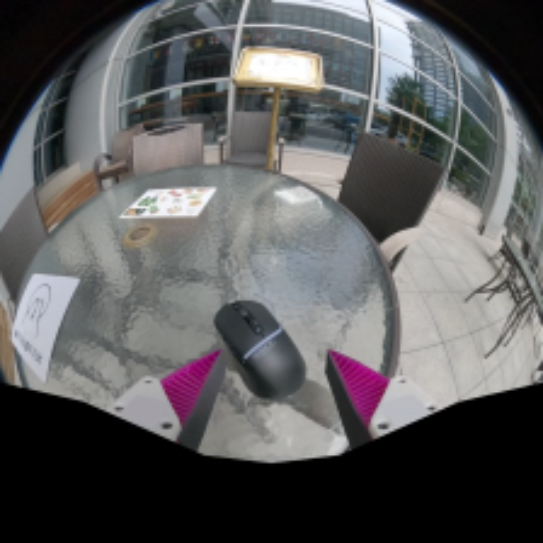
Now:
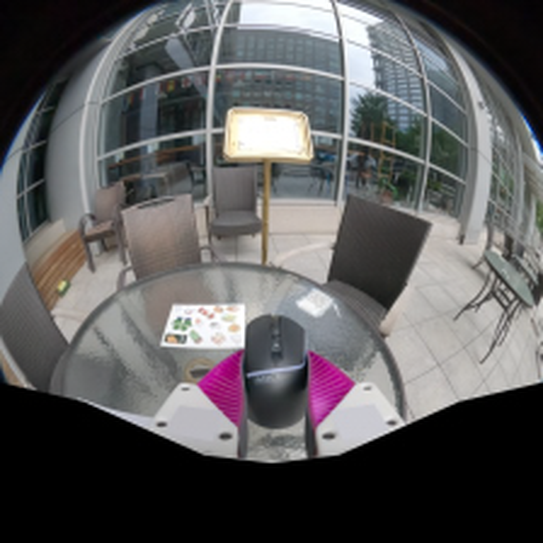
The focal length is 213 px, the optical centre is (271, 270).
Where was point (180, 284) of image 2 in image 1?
[163, 178]
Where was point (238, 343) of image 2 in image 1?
[192, 212]
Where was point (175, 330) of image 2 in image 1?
[138, 206]
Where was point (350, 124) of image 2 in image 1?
[378, 90]
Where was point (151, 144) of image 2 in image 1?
[174, 89]
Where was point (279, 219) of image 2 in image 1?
[296, 166]
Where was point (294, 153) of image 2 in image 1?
[304, 83]
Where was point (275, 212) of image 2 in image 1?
[292, 158]
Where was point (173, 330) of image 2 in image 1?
[136, 206]
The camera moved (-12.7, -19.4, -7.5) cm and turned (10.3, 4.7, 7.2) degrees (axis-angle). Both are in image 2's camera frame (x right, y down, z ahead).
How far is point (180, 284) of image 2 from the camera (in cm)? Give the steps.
Match in image 1: (163, 178)
Lens distortion: too large to triangulate
Depth by eye ≈ 66.1 cm
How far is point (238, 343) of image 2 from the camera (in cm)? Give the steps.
Match in image 1: (192, 212)
Lens distortion: too large to triangulate
Depth by eye ≈ 48.3 cm
